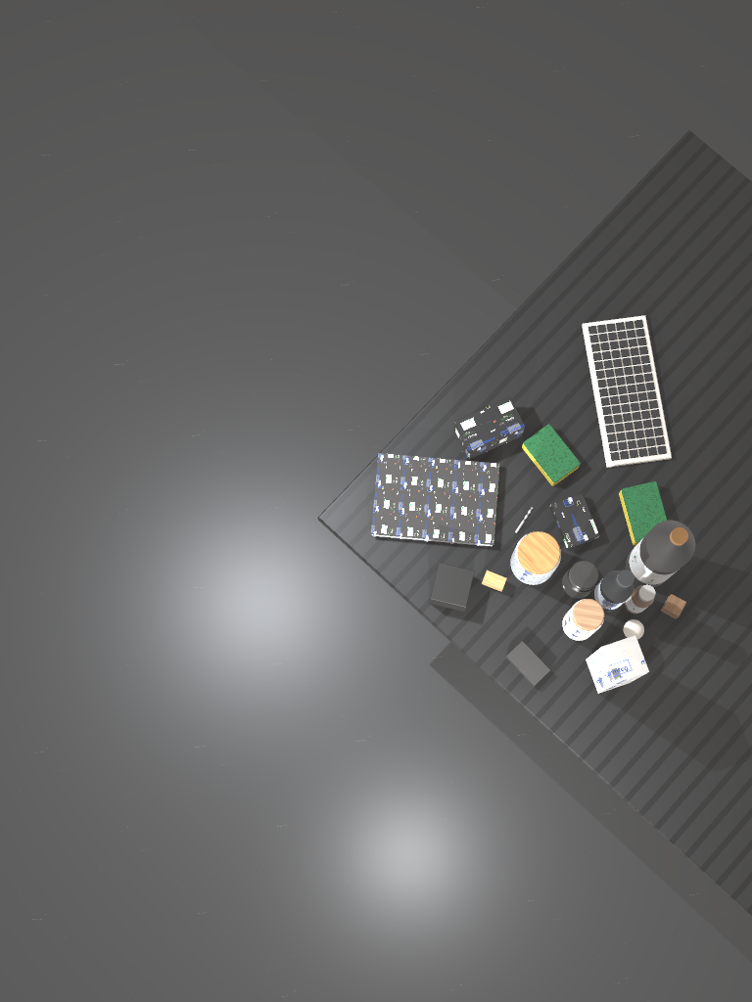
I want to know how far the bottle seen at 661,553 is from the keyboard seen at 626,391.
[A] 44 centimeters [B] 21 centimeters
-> A
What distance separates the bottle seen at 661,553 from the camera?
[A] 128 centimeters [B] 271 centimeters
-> B
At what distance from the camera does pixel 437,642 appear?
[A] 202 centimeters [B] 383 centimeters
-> B
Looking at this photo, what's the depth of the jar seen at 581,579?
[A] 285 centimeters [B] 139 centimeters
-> A
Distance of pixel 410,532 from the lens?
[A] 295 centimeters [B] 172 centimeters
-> A
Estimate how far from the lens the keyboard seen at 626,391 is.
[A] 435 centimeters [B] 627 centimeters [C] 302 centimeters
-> C
